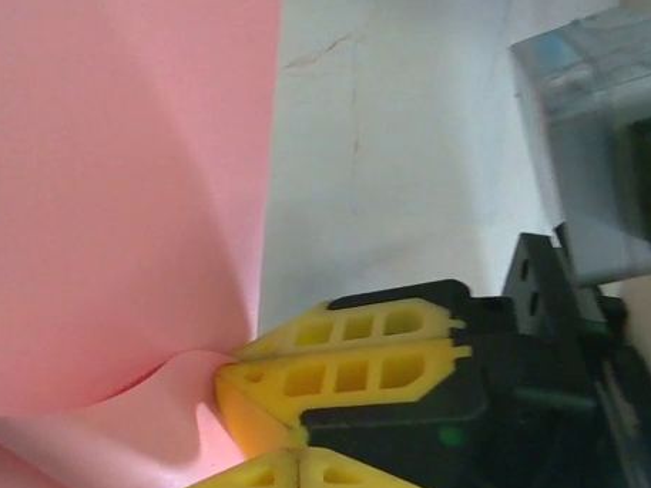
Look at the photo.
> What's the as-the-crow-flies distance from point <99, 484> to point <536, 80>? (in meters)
Roughly 0.119 meters.
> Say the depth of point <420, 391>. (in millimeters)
Close to 117 millimeters.
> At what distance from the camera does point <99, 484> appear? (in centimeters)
It's 12.0 centimeters away.
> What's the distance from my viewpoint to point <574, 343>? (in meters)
About 0.125 meters.
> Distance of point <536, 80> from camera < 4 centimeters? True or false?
false
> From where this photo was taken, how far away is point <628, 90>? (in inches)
3.2 inches, roughly.
